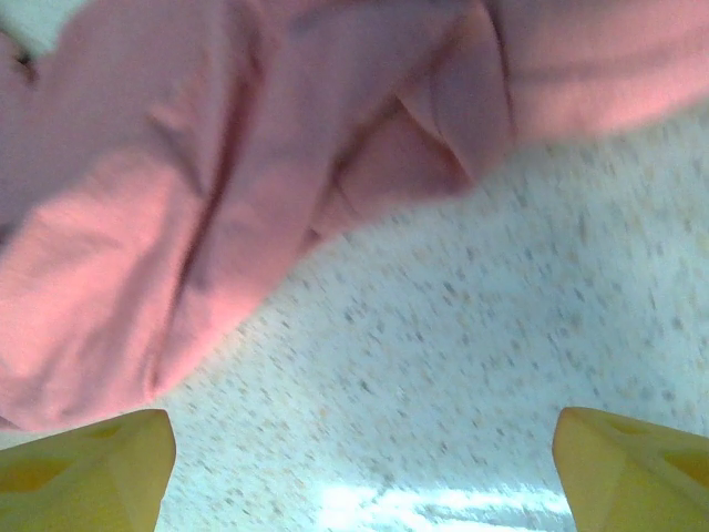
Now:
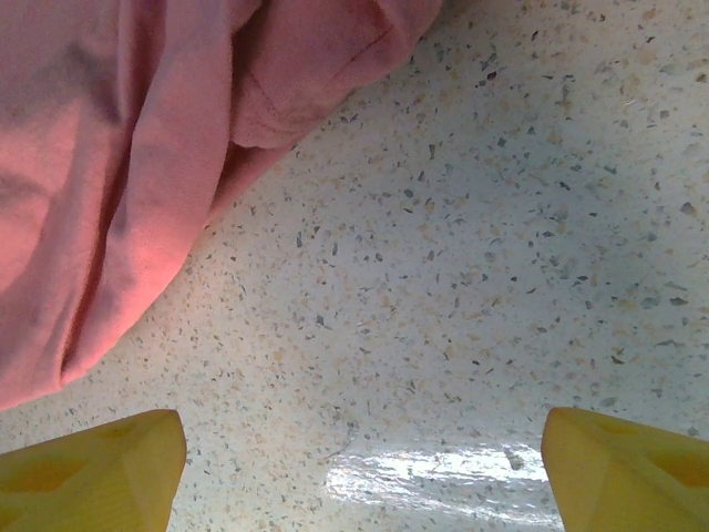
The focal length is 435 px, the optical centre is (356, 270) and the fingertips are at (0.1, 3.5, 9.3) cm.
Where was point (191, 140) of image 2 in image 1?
[277, 225]
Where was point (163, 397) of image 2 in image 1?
[207, 440]
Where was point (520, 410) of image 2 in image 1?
[537, 475]
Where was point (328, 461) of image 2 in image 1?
[363, 507]
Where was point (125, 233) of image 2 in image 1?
[208, 291]
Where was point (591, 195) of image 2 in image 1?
[600, 305]
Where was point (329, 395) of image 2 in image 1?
[368, 450]
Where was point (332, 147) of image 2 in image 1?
[383, 241]
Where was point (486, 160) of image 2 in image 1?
[515, 267]
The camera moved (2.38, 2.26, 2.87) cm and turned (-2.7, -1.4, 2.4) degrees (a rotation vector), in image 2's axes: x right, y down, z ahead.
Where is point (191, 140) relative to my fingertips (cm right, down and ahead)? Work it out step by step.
Match in image 1: (277, 225)
Lens distortion: small
Without the rotation = (277, 225) rotated by (2.7, 1.4, -2.4) degrees = (285, 208)
Shift in x = 285 - 191 = 94 px
Pixels from centre = 285 - 356 = -71 px
Depth = (focal length · move right - pixels from centre · move ahead) / shift = (435 · 2.38 - (-71) · 2.87) / 94 = (1035.3 - (-203.77)) / 94 = 1239.07 / 94 = 13.2 cm
Right of the camera = (x - centre x) · depth / focal length = (191 - 356) · 13.2 / 435 = -5.0 cm
Down from the camera = (y - centre y) · depth / focal length = (140 - 270) · 13.2 / 435 = -3.9 cm
From the fingertips = (right, down, depth) - fingertips = (-5.0, -3.9, 13.2) - (0.1, 3.5, 9.3) = (-5.1, -7.4, 3.9) cm
Would the fingertips close on that exact spot? no
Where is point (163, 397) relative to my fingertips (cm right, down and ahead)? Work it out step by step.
Match in image 1: (207, 440)
Lens distortion: small
Without the rotation = (207, 440) rotated by (2.7, 1.4, -2.4) degrees = (228, 421)
Shift in x = 228 - 163 = 65 px
Pixels from centre = 228 - 356 = -128 px
Depth = (focal length · move right - pixels from centre · move ahead) / shift = (435 · 2.38 - (-128) · 2.87) / 65 = (1035.3 - (-367.36)) / 65 = 1402.66 / 65 = 21.6 cm
Right of the camera = (x - centre x) · depth / focal length = (163 - 356) · 21.6 / 435 = -9.6 cm
Down from the camera = (y - centre y) · depth / focal length = (397 - 270) · 21.6 / 435 = 6.3 cm
From the fingertips = (right, down, depth) - fingertips = (-9.6, 6.3, 21.6) - (0.1, 3.5, 9.3) = (-9.7, 2.8, 12.3) cm
Would the fingertips close on that exact spot? no
